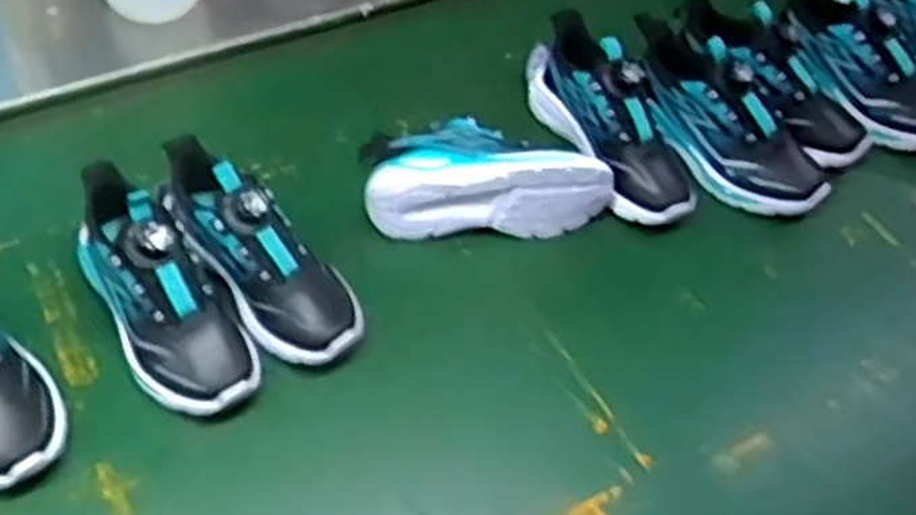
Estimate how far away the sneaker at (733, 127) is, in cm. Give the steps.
Edges: (637, 15), (792, 217)
Physical size across the view ≈ 26.2 cm
Size in the image = √((792 − 637)² + (217 − 15)²) = 255 px
Focal length ≈ 970 px
Depth = focal length × physical size ÷ size in the image = 970 × 26.2 ÷ 255 = 99.7 cm
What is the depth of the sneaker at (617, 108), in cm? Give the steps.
Edges: (542, 43), (683, 218)
Physical size across the view ≈ 23.1 cm
Size in the image = √((683 − 542)² + (218 − 43)²) = 225 px
Depth = focal length × physical size ÷ size in the image = 970 × 23.1 ÷ 225 = 99.6 cm
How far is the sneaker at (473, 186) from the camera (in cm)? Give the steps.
Edges: (365, 182), (613, 179)
Physical size across the view ≈ 24.2 cm
Size in the image = √((613 − 365)² + (182 − 179)²) = 248 px
Depth = focal length × physical size ÷ size in the image = 970 × 24.2 ÷ 248 = 94.7 cm
